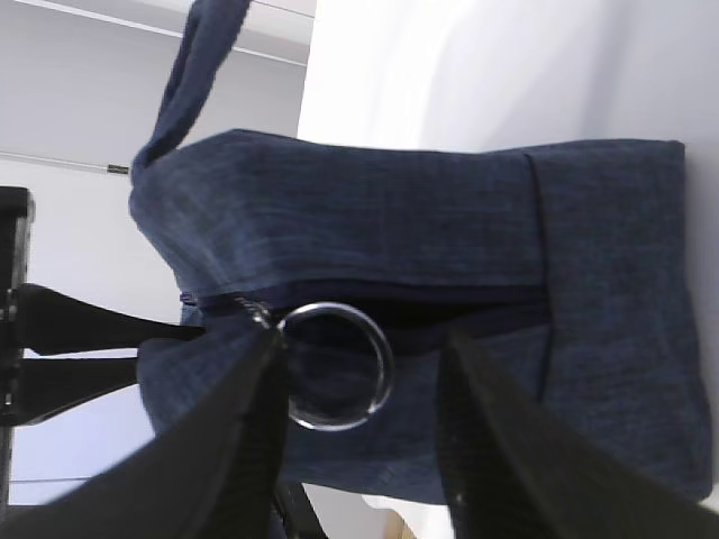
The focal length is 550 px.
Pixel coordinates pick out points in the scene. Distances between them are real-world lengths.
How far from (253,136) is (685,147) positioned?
16.9 cm

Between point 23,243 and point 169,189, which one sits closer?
point 169,189

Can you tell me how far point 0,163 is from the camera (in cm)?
191.4

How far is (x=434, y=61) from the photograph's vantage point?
411mm

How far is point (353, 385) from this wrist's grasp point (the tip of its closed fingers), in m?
0.016

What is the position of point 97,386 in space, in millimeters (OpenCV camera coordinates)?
(-109, 57, 230)

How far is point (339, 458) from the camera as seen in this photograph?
0.464ft

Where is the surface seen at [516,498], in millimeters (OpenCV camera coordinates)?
(18, 29, 64)

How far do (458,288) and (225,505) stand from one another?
9.5 centimetres

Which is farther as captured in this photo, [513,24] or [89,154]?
[89,154]

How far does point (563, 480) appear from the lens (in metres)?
0.067

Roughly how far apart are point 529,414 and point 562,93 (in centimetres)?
23.7

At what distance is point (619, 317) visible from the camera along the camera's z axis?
0.551 feet

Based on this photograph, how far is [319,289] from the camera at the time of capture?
0.443 ft

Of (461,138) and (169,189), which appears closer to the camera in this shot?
(169,189)

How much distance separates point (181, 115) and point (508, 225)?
109mm

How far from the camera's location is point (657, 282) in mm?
176

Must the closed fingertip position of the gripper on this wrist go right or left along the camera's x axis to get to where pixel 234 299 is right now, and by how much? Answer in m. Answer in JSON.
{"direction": "left", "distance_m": 0.033}

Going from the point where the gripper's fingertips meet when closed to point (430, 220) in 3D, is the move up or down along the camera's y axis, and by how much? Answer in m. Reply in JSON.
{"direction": "up", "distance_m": 0.033}

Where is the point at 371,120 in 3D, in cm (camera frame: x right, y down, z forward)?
(0.9, -12.0, 51.3)

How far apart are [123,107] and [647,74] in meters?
2.200

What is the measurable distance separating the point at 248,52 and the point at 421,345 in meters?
2.332

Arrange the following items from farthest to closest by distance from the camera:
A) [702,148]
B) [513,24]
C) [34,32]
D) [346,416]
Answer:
1. [34,32]
2. [513,24]
3. [702,148]
4. [346,416]

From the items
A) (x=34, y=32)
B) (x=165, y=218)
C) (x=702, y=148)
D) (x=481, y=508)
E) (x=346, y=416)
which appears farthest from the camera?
(x=34, y=32)

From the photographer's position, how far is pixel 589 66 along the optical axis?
26.7 cm

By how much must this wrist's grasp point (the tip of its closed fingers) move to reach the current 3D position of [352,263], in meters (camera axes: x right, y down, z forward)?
(-0.001, -0.022, 0.019)

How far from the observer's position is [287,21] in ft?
7.229
